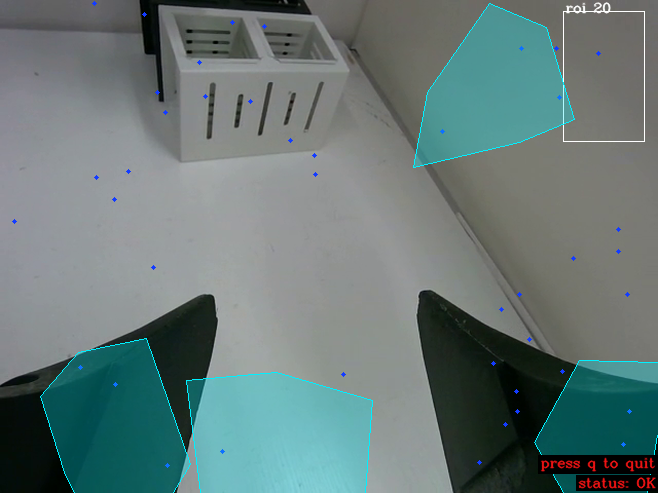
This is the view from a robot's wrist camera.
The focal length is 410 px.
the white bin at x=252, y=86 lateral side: Left.
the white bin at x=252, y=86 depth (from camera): 432 mm.
